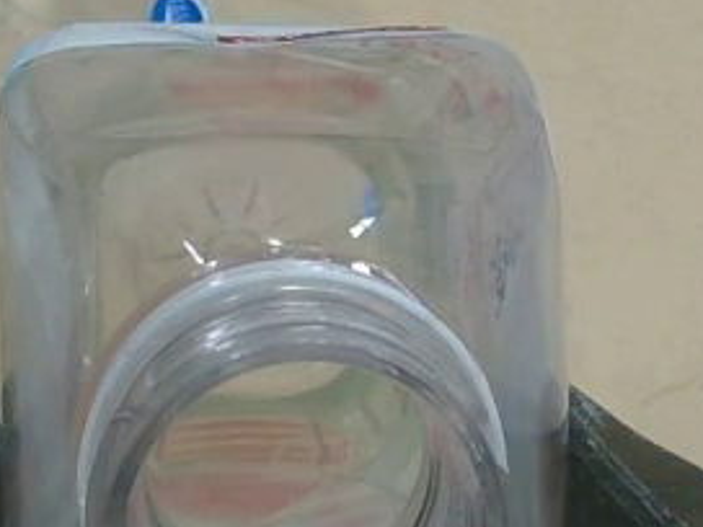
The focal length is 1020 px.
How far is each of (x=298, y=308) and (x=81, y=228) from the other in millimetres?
25

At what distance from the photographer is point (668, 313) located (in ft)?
1.599

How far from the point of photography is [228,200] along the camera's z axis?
105 millimetres

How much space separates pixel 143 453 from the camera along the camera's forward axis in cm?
10.2

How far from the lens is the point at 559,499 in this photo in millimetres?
112

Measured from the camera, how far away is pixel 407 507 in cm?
10.8

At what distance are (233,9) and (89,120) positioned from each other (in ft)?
1.157

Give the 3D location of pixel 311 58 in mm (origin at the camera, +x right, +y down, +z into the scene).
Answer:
(-4, -22, 108)

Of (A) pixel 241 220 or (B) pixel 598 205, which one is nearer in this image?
(A) pixel 241 220

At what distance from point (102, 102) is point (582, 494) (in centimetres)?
6.4

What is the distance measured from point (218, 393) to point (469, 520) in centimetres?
3.0

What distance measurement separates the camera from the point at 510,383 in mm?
109

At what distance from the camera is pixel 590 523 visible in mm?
101

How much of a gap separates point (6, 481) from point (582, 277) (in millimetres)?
398

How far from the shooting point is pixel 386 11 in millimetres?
467

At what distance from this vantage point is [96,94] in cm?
10.6

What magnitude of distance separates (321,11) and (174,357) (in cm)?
37.6

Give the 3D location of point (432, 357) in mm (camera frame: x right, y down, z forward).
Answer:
(8, 10, 105)

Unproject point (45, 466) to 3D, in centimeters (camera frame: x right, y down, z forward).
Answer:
(-3.2, 2.1, 10.6)
